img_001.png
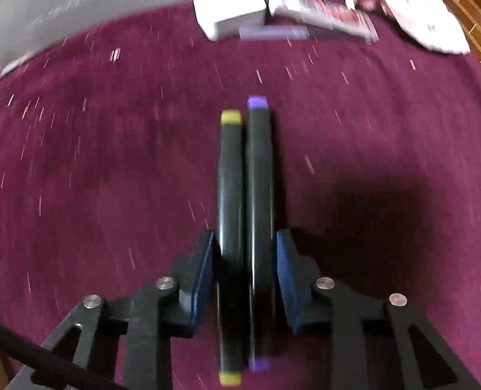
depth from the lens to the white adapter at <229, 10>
about 14.5 cm

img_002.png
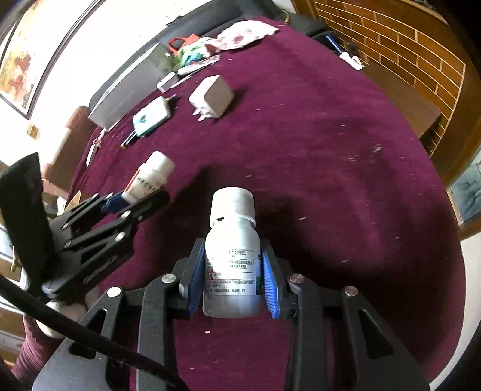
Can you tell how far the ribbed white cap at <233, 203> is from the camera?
about 11.2 cm

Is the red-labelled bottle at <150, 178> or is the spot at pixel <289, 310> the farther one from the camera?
the red-labelled bottle at <150, 178>

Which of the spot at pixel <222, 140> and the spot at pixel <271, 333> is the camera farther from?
the spot at pixel <222, 140>

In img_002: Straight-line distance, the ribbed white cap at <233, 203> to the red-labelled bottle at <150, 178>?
about 9.5 cm

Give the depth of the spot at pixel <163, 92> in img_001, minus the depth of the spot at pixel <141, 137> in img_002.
-16.8 cm

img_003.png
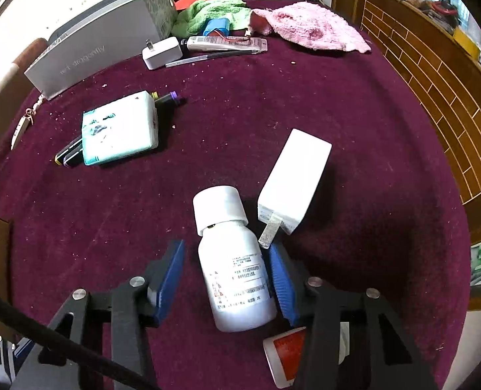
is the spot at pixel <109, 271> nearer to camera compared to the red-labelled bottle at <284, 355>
no

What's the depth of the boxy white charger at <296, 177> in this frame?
about 9.5 cm

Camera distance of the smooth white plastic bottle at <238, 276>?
about 9.0 cm

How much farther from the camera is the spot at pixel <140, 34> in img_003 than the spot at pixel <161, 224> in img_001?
6.0 cm

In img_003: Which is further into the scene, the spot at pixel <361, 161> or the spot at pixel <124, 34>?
the spot at pixel <124, 34>

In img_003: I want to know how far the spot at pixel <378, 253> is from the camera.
about 11.5 cm

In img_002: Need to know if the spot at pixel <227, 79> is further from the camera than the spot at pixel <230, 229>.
yes

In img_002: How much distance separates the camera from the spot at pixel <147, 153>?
about 29.0 cm

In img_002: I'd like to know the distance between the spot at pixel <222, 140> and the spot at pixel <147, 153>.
about 15.4 cm

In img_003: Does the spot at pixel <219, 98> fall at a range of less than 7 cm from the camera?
no

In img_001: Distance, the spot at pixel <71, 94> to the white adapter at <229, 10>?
about 14.7 cm

